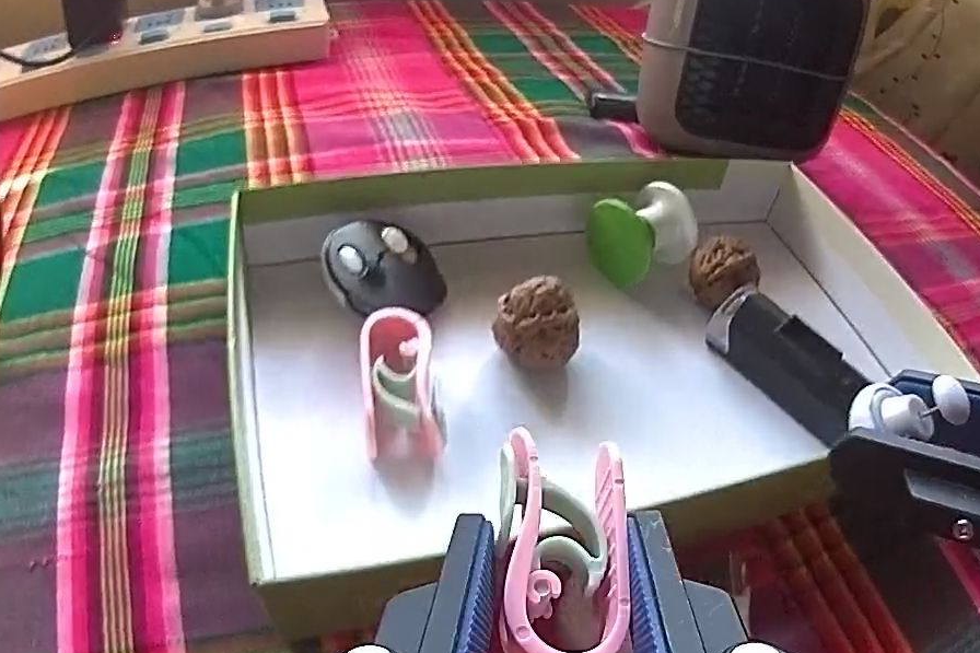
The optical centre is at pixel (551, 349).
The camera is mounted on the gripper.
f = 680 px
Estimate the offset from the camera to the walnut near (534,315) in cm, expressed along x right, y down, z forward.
[-0.7, -1.4, 20.5]
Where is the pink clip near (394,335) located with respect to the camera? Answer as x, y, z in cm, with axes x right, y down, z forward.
[-5.0, -0.8, 20.3]
